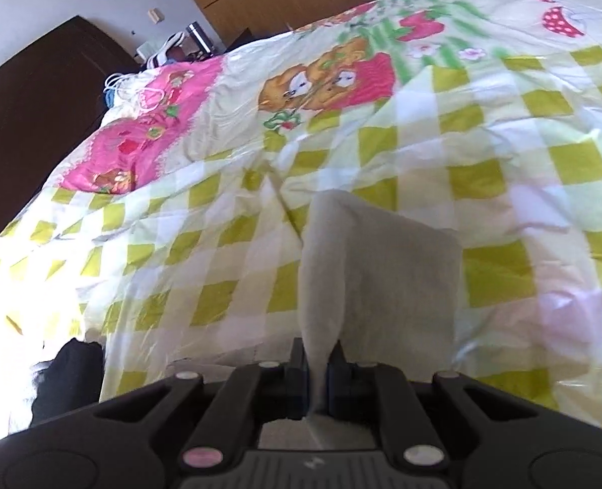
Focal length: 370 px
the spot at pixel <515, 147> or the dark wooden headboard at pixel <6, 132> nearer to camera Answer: Of the spot at pixel <515, 147> and the dark wooden headboard at pixel <6, 132>, nearest the camera position is the spot at pixel <515, 147>.
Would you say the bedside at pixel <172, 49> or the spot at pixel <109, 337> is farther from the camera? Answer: Of the bedside at pixel <172, 49> and the spot at pixel <109, 337>, the one farther from the camera is the bedside at pixel <172, 49>.
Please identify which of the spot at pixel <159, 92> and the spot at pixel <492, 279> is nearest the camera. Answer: Of the spot at pixel <159, 92> and the spot at pixel <492, 279>, the shallower in depth is the spot at pixel <492, 279>.
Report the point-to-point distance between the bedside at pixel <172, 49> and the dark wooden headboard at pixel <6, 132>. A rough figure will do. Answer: A straight line from the bedside at pixel <172, 49> to the dark wooden headboard at pixel <6, 132> would be 0.89 m long.
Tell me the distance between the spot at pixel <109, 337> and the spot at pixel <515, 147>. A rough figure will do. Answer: The spot at pixel <515, 147> lies at a distance from the spot at pixel <109, 337> of about 0.58 m.
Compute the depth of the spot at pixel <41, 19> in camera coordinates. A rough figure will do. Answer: The image puts the spot at pixel <41, 19> at a depth of 1.05 m.
